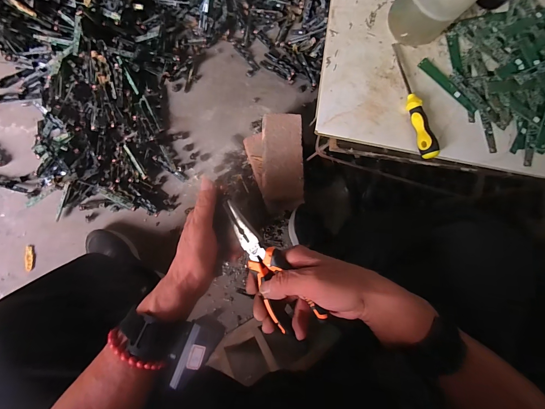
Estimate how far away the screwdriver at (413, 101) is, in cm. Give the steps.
Opposite edges: (394, 43), (432, 159)
True span across the view ≈ 15.7 cm
Span in pixels = √((432 - 394)² + (159 - 43)²) = 122 px
Focal length ≈ 280 px
Depth = focal length · true span / span in pixels = 280 · 15.7 / 122 = 36.0 cm
